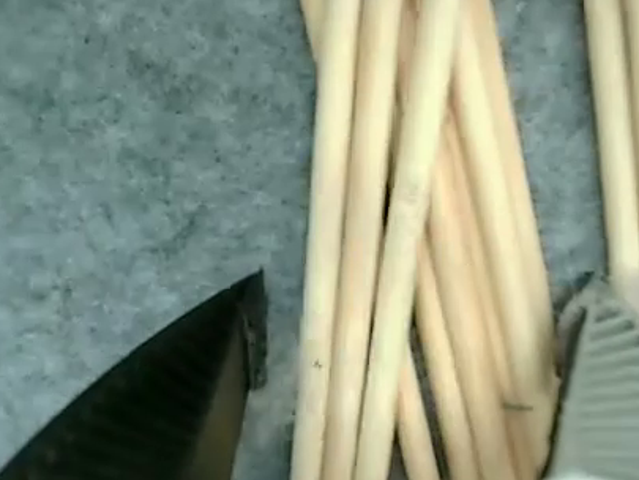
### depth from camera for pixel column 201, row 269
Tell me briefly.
Roughly 8.5 centimeters.

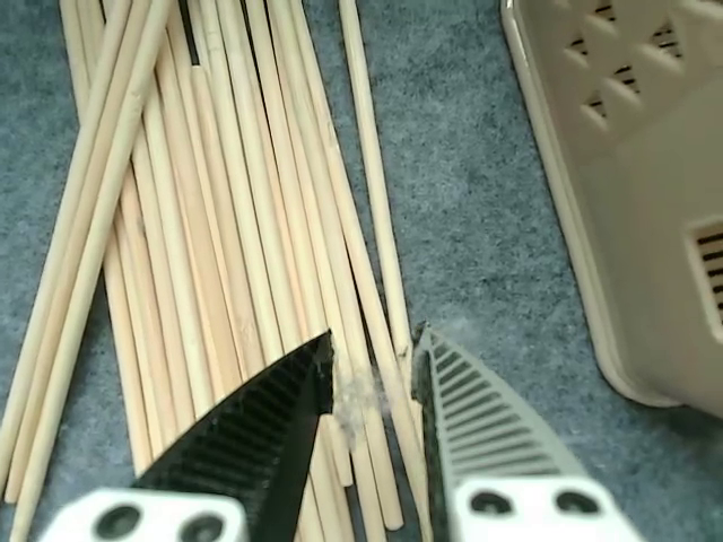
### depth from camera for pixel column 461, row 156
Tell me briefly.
Roughly 15.6 centimeters.

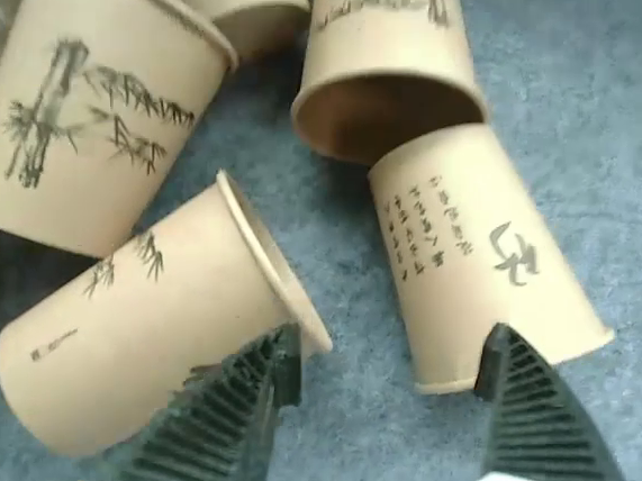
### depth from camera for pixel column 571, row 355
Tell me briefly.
Roughly 15.4 centimeters.

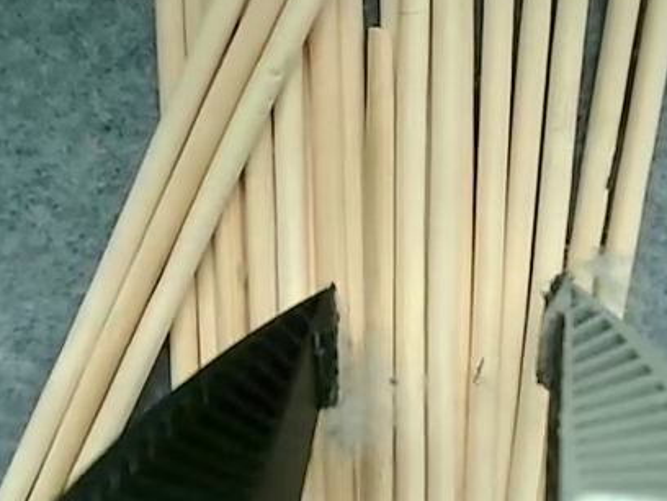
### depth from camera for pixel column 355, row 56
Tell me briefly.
Roughly 12.5 centimeters.

